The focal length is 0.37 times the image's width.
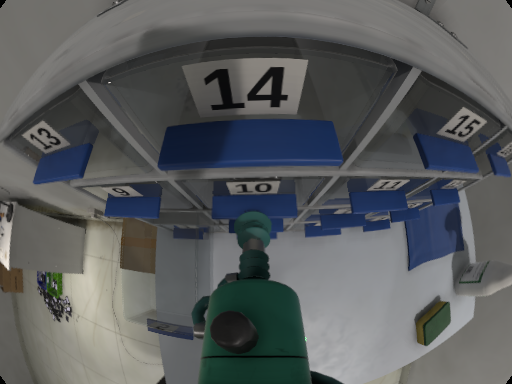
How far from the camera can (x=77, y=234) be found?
41.65 inches

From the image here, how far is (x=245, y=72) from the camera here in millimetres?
40

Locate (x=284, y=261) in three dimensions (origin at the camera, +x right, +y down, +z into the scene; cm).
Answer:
(4.6, 11.2, 28.9)

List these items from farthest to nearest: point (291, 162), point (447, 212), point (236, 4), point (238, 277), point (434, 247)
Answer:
point (447, 212) > point (434, 247) > point (238, 277) > point (291, 162) > point (236, 4)

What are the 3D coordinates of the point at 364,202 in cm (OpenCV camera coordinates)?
(7.8, 0.8, 12.2)

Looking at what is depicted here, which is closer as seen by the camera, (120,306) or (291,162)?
(291,162)

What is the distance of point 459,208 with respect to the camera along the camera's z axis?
0.980ft

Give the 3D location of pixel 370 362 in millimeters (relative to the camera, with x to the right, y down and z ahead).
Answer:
(219, 326, 209)

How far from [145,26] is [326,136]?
0.06m

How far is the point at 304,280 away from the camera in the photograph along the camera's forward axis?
27.7 cm

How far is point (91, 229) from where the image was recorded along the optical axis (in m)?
1.17

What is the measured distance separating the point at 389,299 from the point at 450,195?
0.798 ft

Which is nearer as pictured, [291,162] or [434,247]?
[291,162]

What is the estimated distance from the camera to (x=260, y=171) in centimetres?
9.5

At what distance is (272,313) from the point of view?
0.05m

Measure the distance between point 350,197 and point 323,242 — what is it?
197mm

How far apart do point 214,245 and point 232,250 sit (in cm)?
3.1

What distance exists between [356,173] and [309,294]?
0.25 metres

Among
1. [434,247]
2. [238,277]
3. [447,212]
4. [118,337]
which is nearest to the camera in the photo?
[238,277]

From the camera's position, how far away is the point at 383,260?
0.920 ft

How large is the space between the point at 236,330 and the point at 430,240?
1.513ft

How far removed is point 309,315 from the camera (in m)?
0.26

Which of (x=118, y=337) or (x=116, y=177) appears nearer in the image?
(x=116, y=177)
